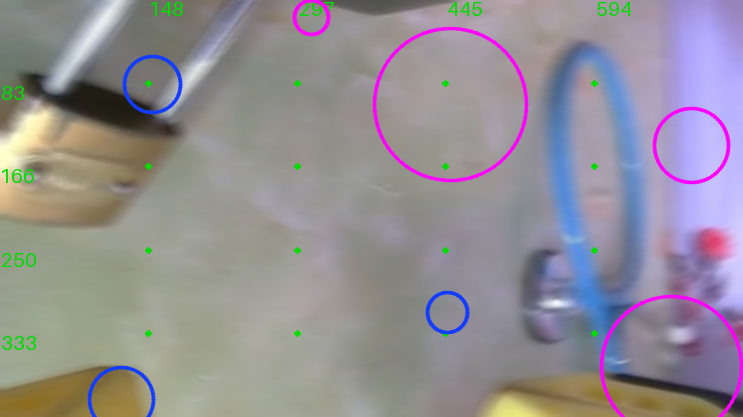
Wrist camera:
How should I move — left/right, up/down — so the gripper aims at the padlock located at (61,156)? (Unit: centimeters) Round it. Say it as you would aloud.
Left seven centimetres; up one centimetre.

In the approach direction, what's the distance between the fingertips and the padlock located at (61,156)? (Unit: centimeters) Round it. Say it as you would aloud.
Four centimetres.

